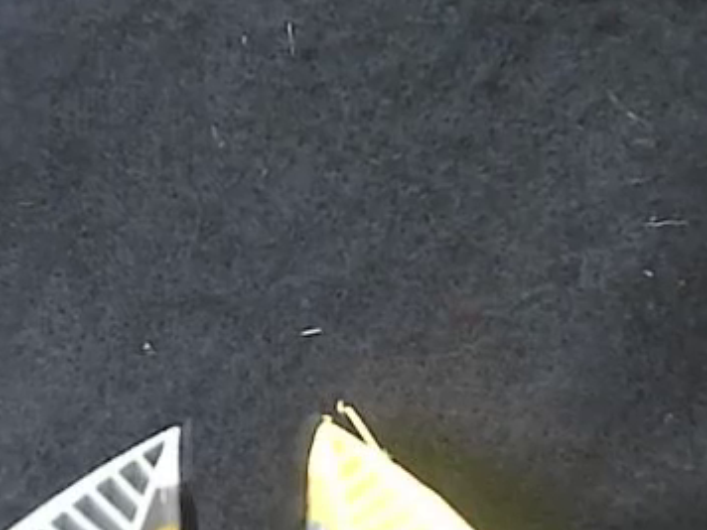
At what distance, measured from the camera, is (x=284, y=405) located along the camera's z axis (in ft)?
0.472

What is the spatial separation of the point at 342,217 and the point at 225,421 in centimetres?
3.8

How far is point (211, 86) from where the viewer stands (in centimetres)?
15.3

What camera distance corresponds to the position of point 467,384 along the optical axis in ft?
0.472

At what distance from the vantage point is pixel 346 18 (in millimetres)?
155

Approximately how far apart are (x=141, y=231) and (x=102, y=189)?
10 millimetres

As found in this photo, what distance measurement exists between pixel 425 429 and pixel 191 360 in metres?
0.039

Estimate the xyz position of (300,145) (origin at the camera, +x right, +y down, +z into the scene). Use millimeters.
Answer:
(-9, -20, 151)

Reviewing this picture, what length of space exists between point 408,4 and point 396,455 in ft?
0.242

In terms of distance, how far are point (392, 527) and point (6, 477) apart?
0.072 m

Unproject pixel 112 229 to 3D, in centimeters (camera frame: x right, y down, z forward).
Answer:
(-4.1, -0.6, 15.0)

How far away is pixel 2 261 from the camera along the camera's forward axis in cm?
14.9

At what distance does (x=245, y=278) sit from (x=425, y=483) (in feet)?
0.142

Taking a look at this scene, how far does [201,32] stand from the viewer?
0.155 metres

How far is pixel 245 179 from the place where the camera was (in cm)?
15.0

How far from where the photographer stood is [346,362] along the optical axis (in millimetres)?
145

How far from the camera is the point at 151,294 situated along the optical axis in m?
0.148

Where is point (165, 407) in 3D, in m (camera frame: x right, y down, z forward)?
(-0.031, 0.023, 0.144)
